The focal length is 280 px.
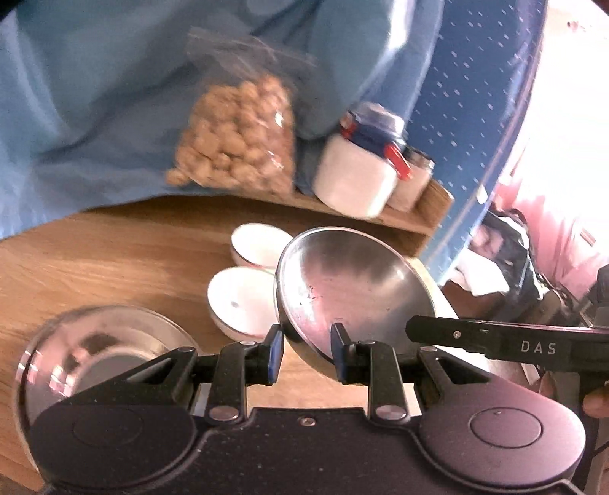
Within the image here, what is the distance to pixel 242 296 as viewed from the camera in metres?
0.288

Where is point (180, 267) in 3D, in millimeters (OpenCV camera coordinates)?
(-145, 5, 306)

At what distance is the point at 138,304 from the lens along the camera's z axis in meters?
0.248

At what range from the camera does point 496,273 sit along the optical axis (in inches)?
47.69

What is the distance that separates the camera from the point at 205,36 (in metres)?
0.252

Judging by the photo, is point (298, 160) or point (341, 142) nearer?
point (341, 142)

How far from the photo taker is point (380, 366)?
0.085m

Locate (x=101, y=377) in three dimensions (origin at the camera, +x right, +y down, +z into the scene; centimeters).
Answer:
(-16.2, 9.0, 16.8)

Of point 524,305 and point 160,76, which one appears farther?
point 524,305

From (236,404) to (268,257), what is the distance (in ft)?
0.881

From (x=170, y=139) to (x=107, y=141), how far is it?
0.099m

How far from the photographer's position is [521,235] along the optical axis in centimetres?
122.8

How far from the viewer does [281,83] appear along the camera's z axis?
294mm

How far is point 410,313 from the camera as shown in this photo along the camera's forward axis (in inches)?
8.06

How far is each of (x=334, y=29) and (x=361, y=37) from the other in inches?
1.77

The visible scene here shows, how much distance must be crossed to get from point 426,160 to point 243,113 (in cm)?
30.8

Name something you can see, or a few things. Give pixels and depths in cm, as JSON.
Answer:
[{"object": "steel bowl", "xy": [354, 289], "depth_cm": 20.1}]

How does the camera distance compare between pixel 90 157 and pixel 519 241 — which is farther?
pixel 519 241
